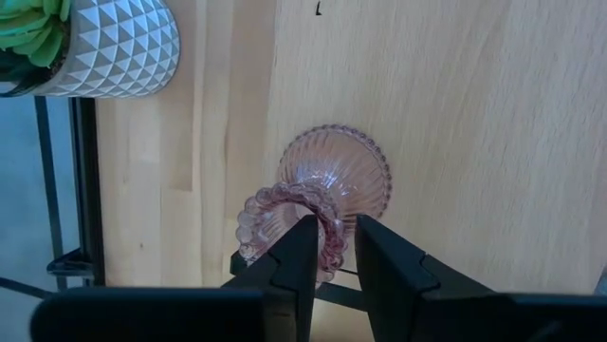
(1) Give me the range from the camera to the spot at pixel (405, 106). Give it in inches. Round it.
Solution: Looks like 12 in.
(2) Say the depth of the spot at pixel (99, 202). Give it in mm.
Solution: 422 mm, roughly.
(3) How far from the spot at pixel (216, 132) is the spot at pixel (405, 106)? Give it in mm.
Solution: approx 211 mm
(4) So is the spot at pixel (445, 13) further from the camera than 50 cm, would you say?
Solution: No.
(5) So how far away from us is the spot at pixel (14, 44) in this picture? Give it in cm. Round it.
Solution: About 21 cm.
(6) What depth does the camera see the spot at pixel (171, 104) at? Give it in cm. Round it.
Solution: It's 37 cm away.
